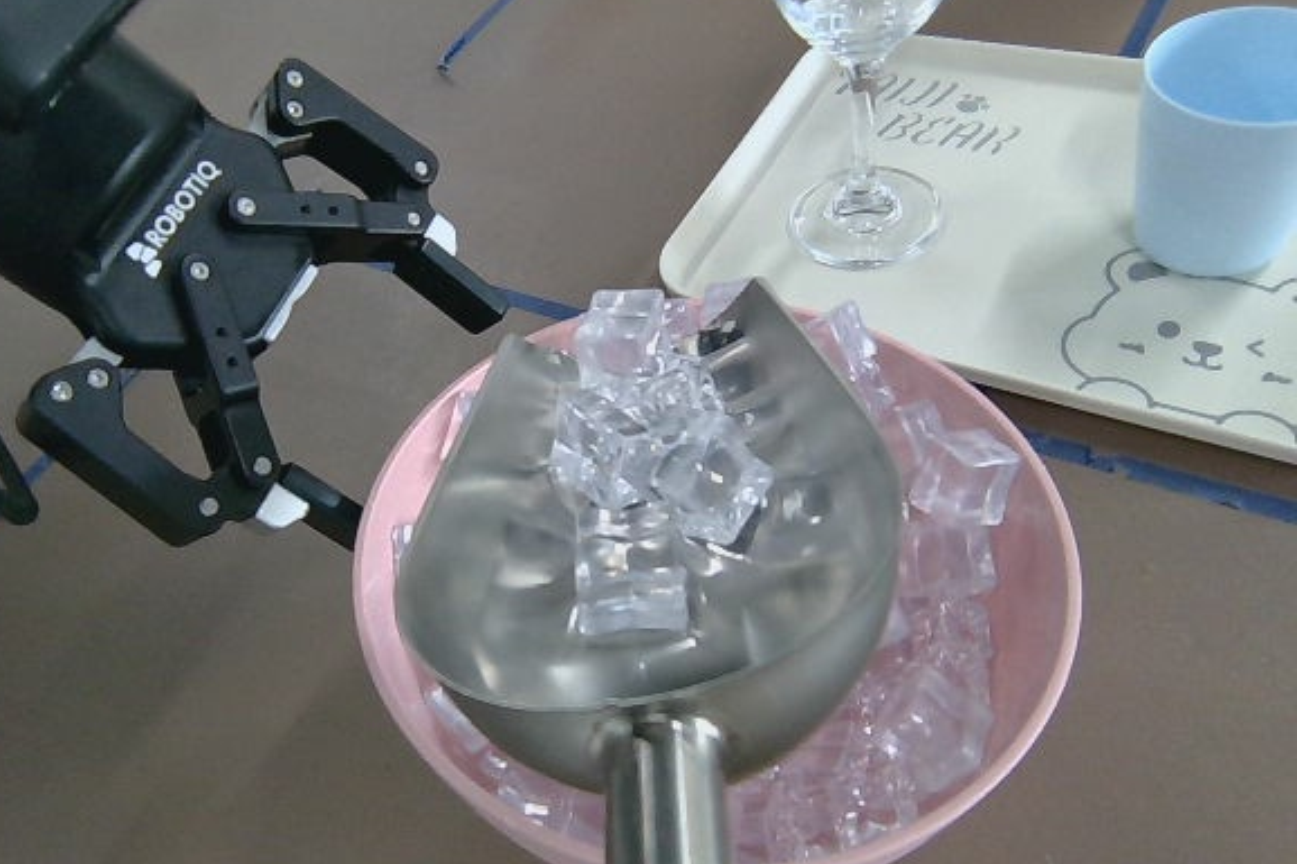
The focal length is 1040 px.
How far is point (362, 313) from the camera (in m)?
0.55
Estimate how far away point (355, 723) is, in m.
0.40
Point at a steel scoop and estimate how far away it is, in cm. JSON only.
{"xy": [804, 584], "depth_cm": 15.8}
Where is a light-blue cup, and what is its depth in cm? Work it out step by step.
Position in the image: (1219, 135)
Endpoints: (1216, 10), (1216, 277)
Size in pixels = 277 - 10 = 267 px
Actual size ≈ 10.6 cm
Distance = focal length × actual size / size in pixels = 1040 × 10.6 / 267 = 41.3 cm
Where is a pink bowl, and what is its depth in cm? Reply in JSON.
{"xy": [1028, 699], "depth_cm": 26.0}
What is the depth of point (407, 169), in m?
0.34
